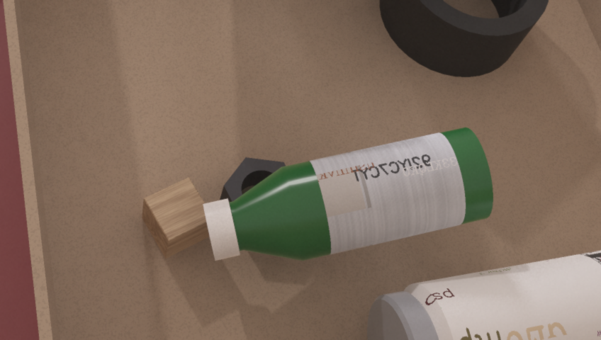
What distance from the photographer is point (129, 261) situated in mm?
444

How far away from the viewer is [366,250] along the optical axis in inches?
18.74

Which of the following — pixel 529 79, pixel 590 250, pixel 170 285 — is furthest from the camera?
pixel 529 79

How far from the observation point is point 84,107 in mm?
479

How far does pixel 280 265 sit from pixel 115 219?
0.313 feet

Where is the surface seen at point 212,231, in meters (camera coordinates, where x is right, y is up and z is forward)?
(-0.044, -0.031, 0.406)

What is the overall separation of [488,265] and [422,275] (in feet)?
0.142

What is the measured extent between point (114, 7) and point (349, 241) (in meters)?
0.224

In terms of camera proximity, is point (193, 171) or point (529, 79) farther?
point (529, 79)

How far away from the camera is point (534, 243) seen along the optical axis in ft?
1.646

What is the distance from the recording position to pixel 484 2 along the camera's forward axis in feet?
1.909

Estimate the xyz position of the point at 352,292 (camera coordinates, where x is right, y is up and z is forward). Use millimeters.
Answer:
(30, -70, 462)

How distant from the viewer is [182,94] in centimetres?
49.7

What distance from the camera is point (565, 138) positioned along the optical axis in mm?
543

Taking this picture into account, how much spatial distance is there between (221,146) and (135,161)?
52mm

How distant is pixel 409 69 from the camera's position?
54.1 centimetres

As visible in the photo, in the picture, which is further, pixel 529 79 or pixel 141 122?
pixel 529 79

